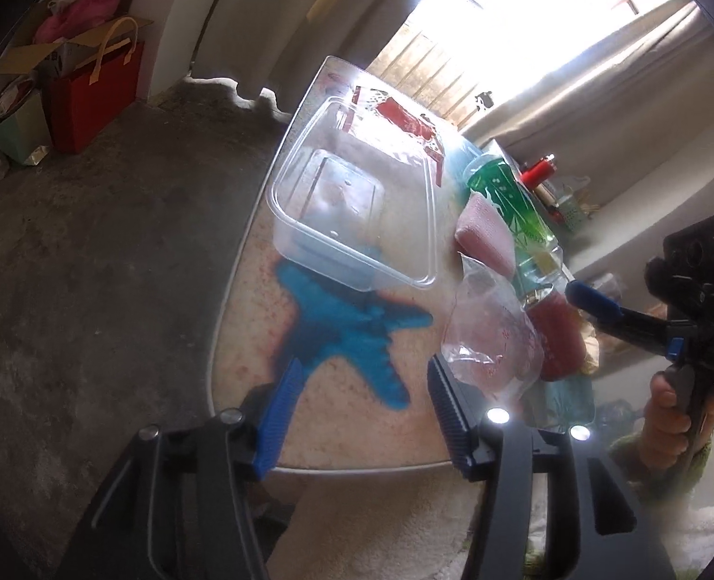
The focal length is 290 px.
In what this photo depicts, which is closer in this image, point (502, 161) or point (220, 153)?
point (502, 161)

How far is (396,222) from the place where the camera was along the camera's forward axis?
0.868 feet

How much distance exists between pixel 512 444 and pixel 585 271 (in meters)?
1.68

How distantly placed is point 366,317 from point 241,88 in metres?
1.22

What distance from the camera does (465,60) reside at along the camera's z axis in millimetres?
1553

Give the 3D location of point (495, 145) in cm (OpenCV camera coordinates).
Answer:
(64.8, -68.6, 114.8)

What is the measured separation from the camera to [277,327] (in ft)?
0.53

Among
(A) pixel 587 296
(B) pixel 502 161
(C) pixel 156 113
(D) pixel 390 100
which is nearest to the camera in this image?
(A) pixel 587 296

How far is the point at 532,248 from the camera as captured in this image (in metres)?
0.33

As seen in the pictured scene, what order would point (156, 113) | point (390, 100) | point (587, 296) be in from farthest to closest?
point (156, 113) → point (390, 100) → point (587, 296)

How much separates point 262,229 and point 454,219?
0.24 meters

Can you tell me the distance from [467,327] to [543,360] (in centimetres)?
12.2

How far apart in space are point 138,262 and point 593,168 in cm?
192.1

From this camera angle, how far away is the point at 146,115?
68.7 centimetres

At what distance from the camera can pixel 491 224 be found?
0.31 meters

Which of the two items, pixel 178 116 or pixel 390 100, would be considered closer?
pixel 390 100

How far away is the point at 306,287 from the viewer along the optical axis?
7.21 inches

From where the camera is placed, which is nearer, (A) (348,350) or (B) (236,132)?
(A) (348,350)

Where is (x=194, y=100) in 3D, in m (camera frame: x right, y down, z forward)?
(-0.642, -0.736, 0.830)

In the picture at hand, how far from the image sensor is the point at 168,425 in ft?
1.45

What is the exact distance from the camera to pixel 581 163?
3.541ft

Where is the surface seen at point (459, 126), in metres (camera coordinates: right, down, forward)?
(0.849, -1.374, 2.075)

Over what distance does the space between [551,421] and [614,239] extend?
144.0 cm
